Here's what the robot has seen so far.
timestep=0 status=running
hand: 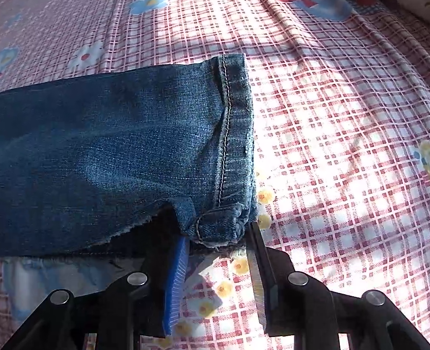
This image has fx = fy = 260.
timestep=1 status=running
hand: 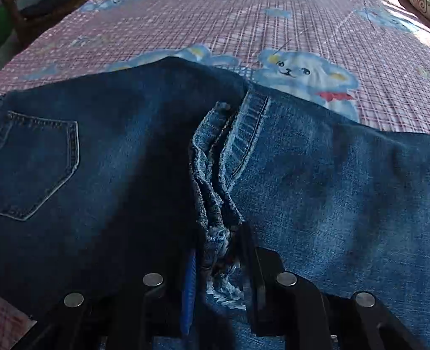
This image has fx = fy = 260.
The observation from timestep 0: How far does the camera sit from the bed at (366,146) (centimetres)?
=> 15.2 centimeters
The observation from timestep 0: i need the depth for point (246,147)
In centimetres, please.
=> 15.3 centimeters
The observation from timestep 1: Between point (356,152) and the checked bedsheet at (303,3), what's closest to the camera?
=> Point (356,152)
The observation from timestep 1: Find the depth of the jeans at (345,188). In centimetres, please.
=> 13.4 centimeters
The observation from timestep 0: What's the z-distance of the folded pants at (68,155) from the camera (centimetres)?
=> 16.0 centimeters
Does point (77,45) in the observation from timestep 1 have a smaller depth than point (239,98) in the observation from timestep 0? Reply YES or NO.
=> NO
